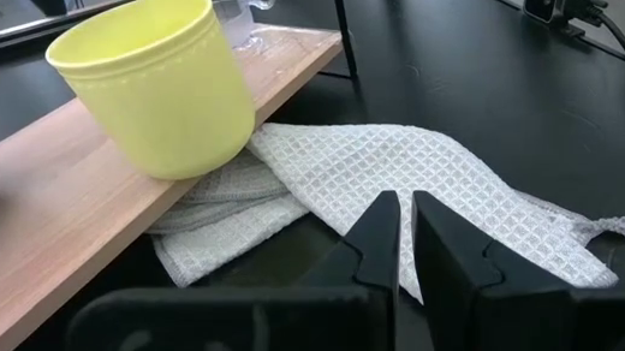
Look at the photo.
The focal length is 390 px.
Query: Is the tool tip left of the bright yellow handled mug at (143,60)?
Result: no
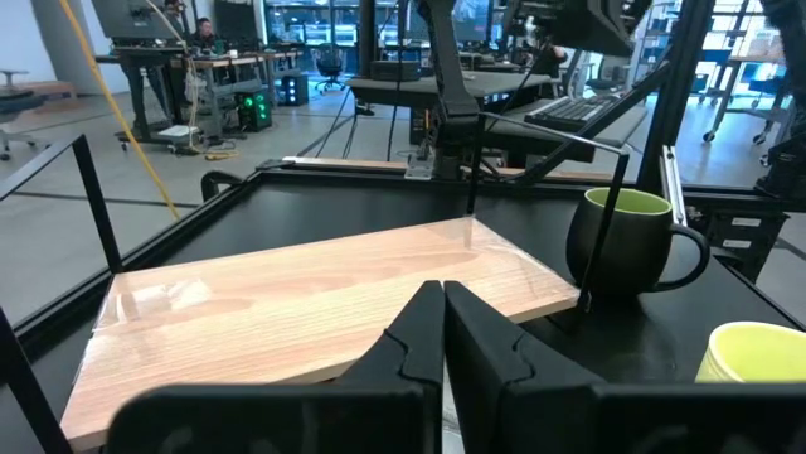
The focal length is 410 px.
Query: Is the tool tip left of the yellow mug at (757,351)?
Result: yes
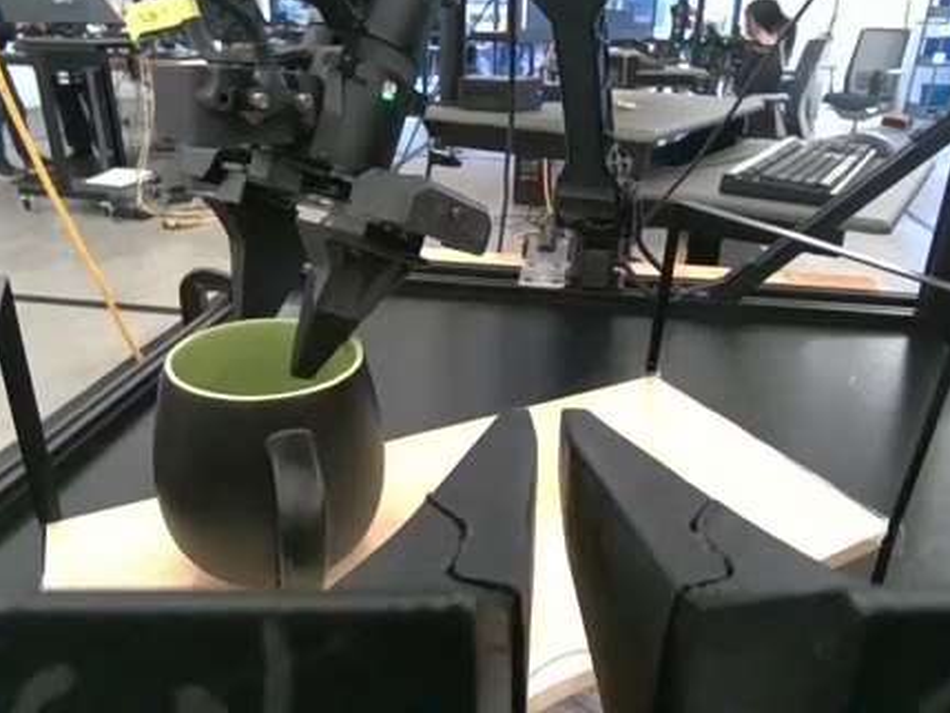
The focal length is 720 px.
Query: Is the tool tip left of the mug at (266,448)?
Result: no
